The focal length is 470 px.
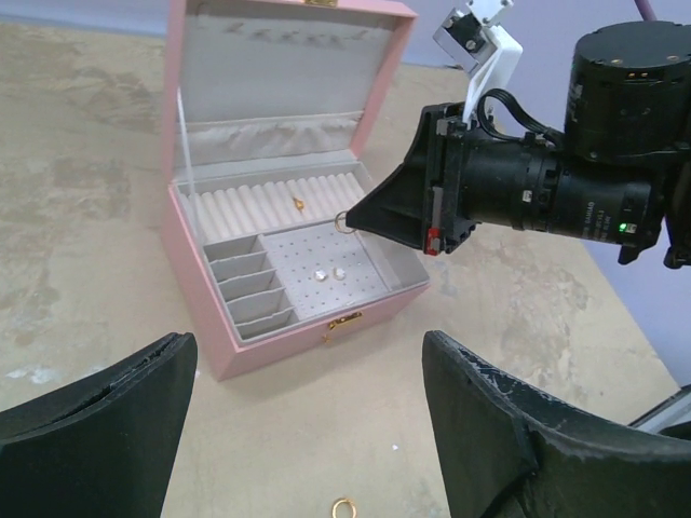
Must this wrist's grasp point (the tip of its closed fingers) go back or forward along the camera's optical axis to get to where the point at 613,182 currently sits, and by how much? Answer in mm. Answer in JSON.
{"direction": "forward", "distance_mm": 116}

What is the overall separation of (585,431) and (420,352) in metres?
0.485

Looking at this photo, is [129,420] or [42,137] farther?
[42,137]

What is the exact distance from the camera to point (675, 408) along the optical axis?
68.6cm

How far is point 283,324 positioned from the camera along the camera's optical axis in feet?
1.367

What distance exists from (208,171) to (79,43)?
300mm

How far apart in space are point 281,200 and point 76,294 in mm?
214

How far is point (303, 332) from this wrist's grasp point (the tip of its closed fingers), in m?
0.273

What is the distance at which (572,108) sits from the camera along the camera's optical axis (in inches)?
9.68

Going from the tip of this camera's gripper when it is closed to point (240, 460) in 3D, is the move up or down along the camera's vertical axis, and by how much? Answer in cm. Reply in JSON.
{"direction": "down", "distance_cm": 15.0}

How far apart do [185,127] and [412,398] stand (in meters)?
0.360

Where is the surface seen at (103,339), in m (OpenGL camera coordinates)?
(-0.216, -0.071, -0.403)

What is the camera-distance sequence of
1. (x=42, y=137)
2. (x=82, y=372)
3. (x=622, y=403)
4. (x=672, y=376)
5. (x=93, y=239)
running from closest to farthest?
(x=82, y=372), (x=93, y=239), (x=42, y=137), (x=622, y=403), (x=672, y=376)

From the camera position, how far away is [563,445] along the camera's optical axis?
0.203 feet

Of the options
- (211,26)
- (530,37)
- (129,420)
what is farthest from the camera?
(530,37)

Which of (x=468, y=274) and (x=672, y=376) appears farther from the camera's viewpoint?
(x=672, y=376)

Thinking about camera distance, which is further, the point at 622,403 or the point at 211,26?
the point at 622,403

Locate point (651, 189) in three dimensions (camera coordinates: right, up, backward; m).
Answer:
(0.166, 0.038, -0.255)

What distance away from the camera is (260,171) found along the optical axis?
47.7 cm

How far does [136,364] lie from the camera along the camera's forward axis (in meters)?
0.108

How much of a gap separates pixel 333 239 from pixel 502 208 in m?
0.213

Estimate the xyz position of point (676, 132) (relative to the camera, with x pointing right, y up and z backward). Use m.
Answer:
(0.165, 0.063, -0.235)

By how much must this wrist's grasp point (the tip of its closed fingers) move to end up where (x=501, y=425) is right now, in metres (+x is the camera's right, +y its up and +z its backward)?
(0.040, -0.003, 0.066)

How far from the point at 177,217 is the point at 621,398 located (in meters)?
0.635

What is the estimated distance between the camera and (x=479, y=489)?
9.2cm

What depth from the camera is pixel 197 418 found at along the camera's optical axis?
1.324ft

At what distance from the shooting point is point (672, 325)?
74.7cm
